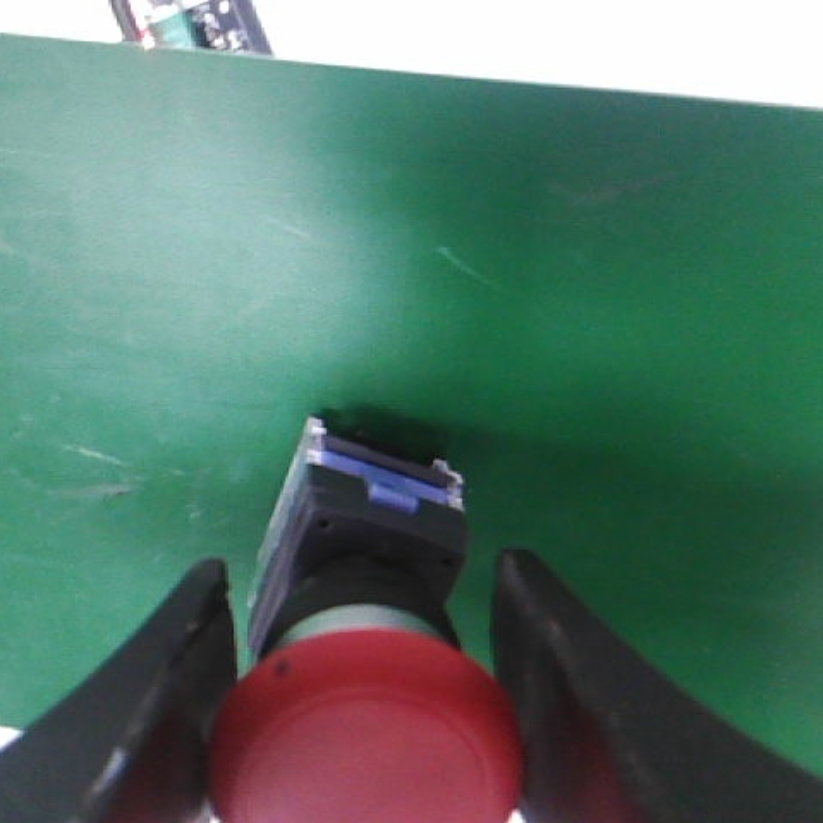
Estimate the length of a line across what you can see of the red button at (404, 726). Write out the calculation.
Real size ≈ 3.2 cm
Opposite edges: (215, 726), (516, 726)
Size in pixels = 516 − 215 = 301 px
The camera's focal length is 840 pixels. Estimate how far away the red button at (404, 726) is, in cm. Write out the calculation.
Distance from the camera = focal length × real size ÷ size in pixels = 840 × 3.2 ÷ 301 = 8.9 cm
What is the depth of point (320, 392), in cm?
16.9
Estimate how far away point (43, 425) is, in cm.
17.4
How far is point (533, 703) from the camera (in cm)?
9.4
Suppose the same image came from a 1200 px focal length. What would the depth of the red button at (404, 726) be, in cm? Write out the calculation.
Distance from the camera = focal length × real size ÷ size in pixels = 1200 × 3.2 ÷ 301 = 12.8 cm
